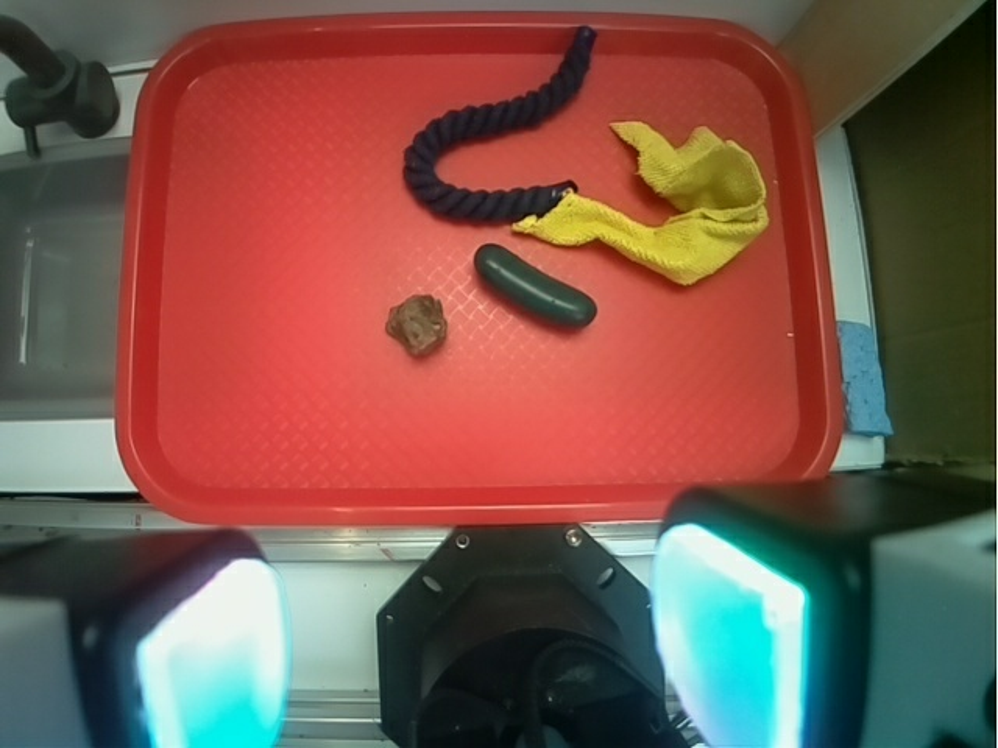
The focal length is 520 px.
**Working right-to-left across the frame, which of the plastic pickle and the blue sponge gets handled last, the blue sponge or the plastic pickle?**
the plastic pickle

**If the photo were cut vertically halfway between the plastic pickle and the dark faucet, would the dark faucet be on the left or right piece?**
left

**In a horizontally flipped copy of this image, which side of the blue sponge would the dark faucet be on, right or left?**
right

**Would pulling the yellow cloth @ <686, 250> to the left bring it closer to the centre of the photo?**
yes

